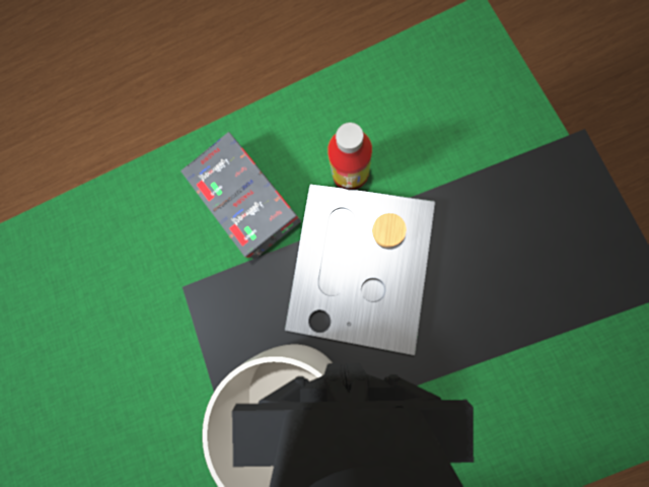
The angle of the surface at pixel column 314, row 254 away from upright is 90°.
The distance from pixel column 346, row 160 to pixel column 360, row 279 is 16 cm.
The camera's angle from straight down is 9°.
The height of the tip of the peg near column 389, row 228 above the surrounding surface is 2 cm.
